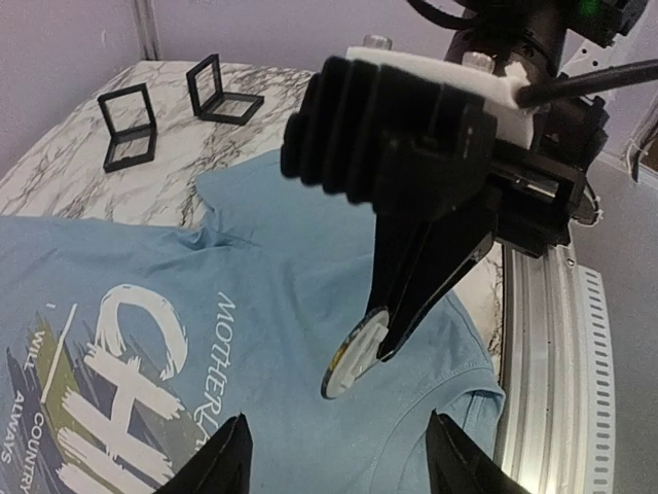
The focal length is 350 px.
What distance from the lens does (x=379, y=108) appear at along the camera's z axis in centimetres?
5.3

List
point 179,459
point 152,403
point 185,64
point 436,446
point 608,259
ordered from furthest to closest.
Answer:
1. point 185,64
2. point 608,259
3. point 152,403
4. point 179,459
5. point 436,446

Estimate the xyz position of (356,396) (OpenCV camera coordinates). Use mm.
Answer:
(15, 102, 235)

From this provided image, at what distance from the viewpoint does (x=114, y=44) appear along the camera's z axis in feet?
1.687

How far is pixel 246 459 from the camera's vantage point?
87 millimetres

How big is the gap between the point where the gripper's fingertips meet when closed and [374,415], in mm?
149

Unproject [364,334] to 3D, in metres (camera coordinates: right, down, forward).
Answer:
(0.011, 0.032, 0.134)

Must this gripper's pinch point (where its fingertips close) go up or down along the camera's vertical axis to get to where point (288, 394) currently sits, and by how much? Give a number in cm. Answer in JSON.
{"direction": "down", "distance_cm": 4.8}

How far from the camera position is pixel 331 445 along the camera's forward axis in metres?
0.213

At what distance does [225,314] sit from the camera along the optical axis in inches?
10.58

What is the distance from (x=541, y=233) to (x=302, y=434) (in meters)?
0.195

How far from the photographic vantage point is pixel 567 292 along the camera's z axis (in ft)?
1.005

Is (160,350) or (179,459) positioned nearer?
(179,459)

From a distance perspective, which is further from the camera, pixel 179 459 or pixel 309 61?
pixel 309 61

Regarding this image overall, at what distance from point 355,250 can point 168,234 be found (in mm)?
183

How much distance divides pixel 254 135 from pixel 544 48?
1.195 feet

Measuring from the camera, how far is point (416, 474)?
0.200 meters

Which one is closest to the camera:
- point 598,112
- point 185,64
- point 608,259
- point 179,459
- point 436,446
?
point 436,446

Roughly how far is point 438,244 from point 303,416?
0.165 meters

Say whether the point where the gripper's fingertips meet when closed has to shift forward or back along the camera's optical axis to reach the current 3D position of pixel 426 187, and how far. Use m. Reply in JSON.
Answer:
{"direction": "back", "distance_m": 0.038}

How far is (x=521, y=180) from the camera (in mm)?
114

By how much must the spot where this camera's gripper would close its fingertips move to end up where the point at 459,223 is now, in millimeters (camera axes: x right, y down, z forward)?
(44, -64, 29)

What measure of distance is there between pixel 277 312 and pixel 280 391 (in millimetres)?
65

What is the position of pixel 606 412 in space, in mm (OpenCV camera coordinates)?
(252, 147, 232)

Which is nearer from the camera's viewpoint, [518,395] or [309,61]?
[518,395]

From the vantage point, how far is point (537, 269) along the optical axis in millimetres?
323

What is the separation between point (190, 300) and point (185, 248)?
2.26 inches
